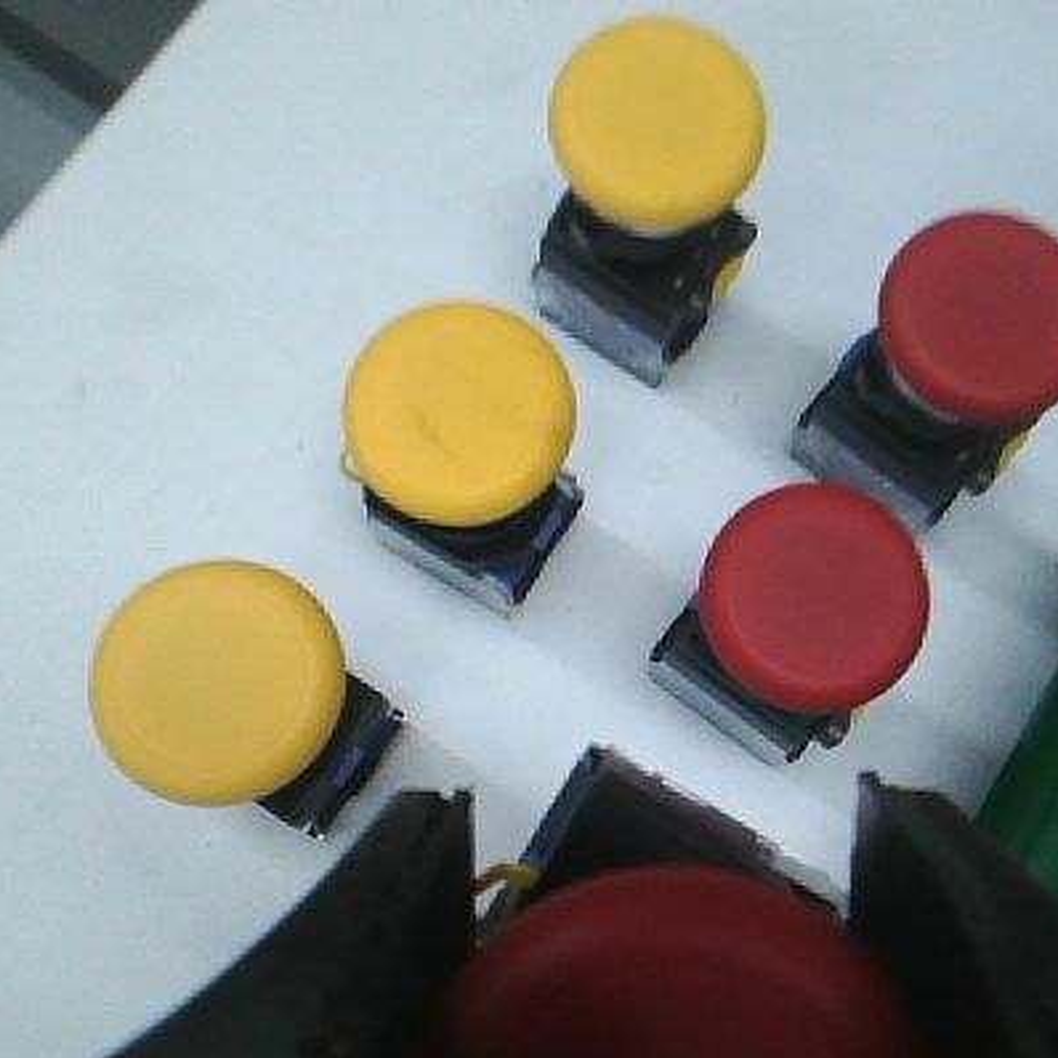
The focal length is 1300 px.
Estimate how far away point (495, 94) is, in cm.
31.2
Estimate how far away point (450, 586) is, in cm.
28.3
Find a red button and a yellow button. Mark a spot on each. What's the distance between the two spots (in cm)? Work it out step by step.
Red button: pixel (812, 583), depth ≈ 21.3 cm
Yellow button: pixel (216, 684), depth ≈ 20.1 cm
Difference across the image ≈ 9.4 cm
Depth difference = 21.3 - 20.1 = 1.2 cm
Distance = sqrt(difference across the image^2 + depth difference^2) = sqrt(9.4^2 + 1.2^2) = 9.5 cm
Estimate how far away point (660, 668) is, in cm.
26.4
